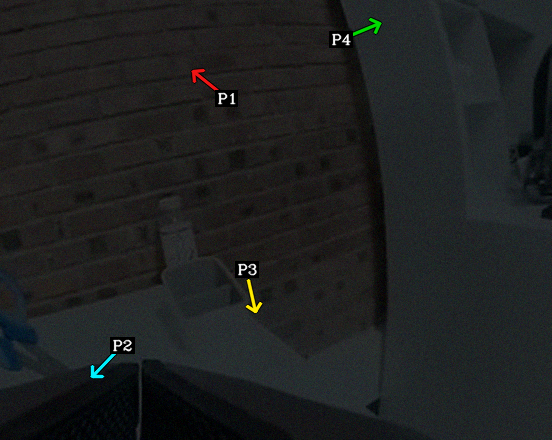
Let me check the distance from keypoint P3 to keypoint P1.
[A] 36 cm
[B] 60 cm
B

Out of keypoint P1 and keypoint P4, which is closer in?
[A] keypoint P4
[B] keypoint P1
B

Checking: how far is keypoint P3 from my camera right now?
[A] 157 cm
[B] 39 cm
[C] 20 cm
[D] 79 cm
D

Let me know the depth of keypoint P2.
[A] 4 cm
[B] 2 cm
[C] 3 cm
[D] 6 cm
D

